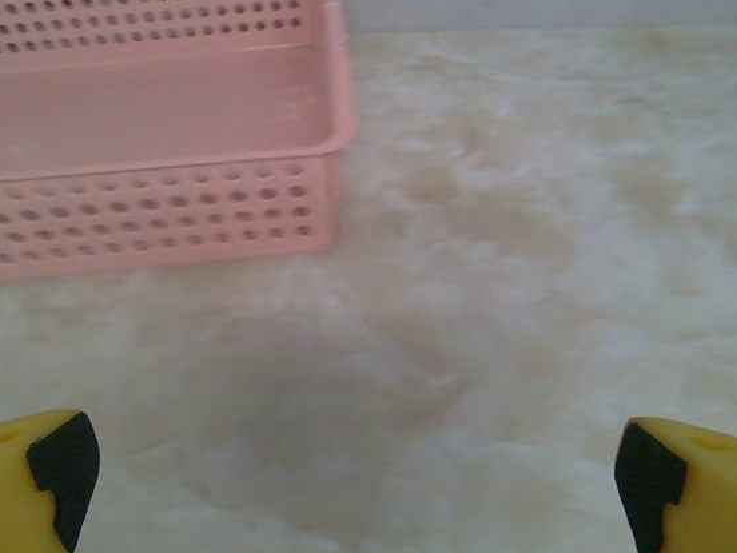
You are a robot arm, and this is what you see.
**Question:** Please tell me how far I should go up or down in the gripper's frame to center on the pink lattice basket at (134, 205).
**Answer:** 2.1 centimetres down

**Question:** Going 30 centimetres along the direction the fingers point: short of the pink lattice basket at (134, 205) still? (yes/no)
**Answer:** no

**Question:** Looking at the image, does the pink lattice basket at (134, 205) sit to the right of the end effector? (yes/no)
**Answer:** no

